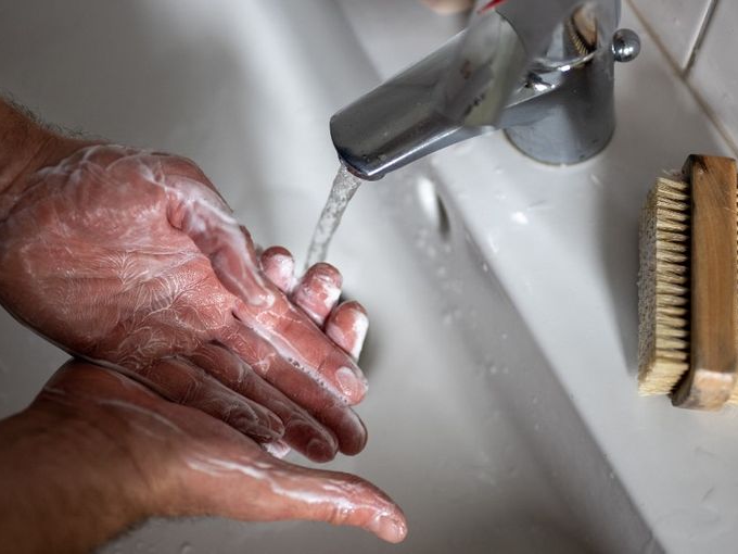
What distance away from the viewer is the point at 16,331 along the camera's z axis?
2.16 feet

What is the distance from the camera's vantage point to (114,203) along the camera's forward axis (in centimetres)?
56

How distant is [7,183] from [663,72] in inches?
16.8

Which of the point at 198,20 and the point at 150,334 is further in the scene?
the point at 198,20

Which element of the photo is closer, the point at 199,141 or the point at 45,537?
the point at 45,537

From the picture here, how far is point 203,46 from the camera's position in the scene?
0.73 meters

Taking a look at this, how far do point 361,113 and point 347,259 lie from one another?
203mm

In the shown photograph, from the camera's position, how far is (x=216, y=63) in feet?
2.38

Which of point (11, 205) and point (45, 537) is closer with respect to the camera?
point (45, 537)

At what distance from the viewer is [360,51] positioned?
2.09 ft

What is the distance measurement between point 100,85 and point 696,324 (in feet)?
1.60

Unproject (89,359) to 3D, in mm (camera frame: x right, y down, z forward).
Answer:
(-173, 51, 567)

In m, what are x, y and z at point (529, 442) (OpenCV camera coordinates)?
(0.10, 0.10, 0.58)

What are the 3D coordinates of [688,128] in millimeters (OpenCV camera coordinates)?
(202, -94, 581)

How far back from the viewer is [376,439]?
0.63m

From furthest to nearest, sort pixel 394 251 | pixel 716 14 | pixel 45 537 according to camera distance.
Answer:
1. pixel 394 251
2. pixel 716 14
3. pixel 45 537

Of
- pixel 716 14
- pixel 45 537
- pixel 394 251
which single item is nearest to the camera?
pixel 45 537

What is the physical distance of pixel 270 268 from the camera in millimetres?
603

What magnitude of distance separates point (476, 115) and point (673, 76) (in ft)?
0.81

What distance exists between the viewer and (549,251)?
0.55 m

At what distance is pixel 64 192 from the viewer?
22.0 inches

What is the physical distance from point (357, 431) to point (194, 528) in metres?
0.12

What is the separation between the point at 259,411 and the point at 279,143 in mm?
233
